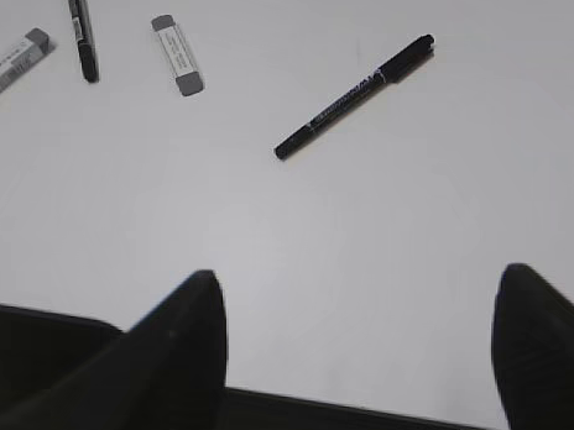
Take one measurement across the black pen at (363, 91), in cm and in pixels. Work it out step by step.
Physical span: about 13.4 cm
Endpoints: (278, 156), (433, 40)
Span in the image = sqrt((433 - 278)^2 + (156 - 40)^2) = 194 px
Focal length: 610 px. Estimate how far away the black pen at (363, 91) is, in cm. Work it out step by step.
Depth = focal length * physical span / span in the image = 610 * 13.4 / 194 = 42.1 cm
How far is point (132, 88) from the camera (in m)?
0.408
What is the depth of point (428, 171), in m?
0.378
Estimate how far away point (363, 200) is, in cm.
36.8
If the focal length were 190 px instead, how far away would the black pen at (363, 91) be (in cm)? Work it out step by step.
Depth = focal length * physical span / span in the image = 190 * 13.4 / 194 = 13.1 cm
